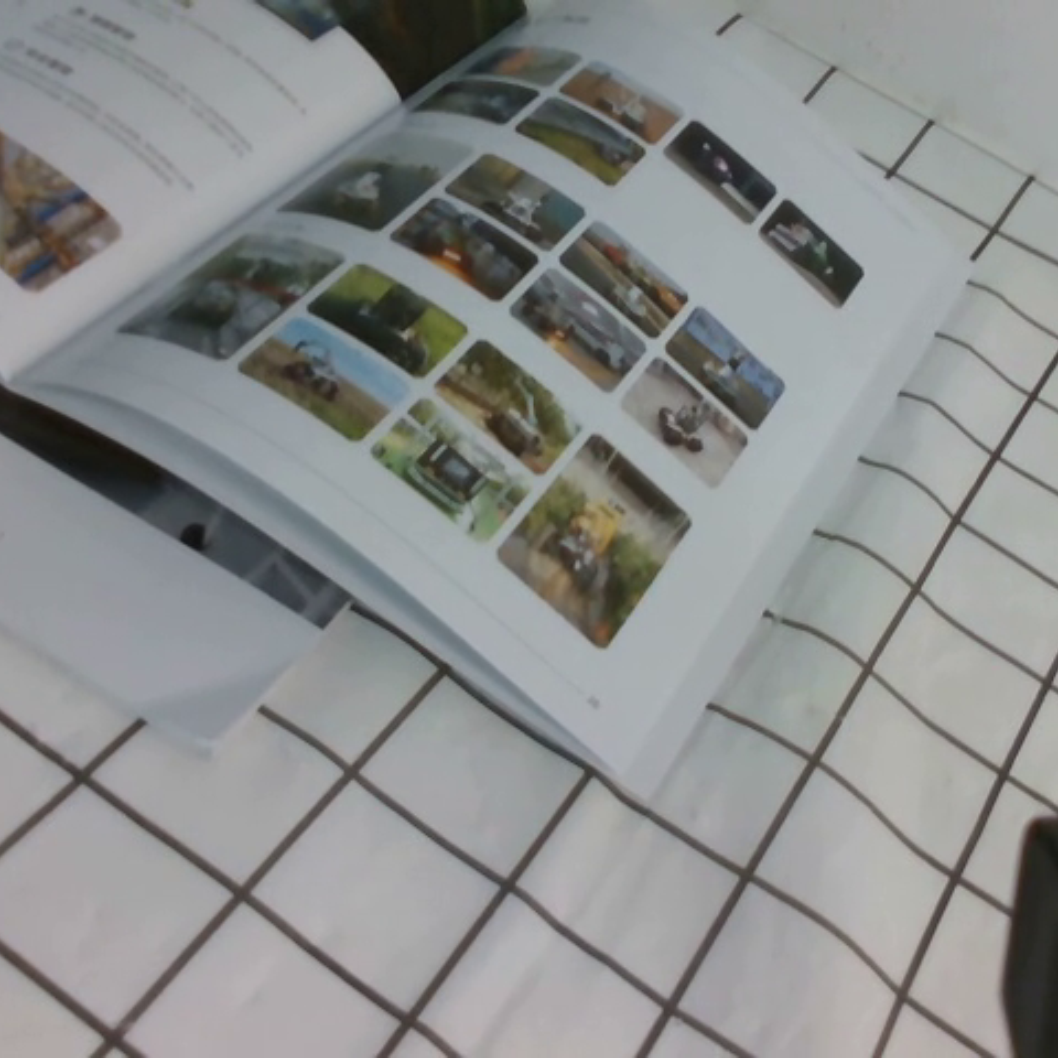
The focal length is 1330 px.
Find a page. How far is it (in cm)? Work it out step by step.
Pixel: (554, 353)
Opposite edges: (314, 177), (819, 507)
Size in pixels = sqrt((819 - 314)^2 + (507 - 177)^2) = 603 px
Physical size ≈ 19.5 cm
Depth = focal length * physical size / size in pixels = 1330 * 19.5 / 603 = 43.0 cm
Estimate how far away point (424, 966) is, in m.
0.31
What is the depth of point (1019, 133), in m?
0.57
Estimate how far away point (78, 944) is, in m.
0.30
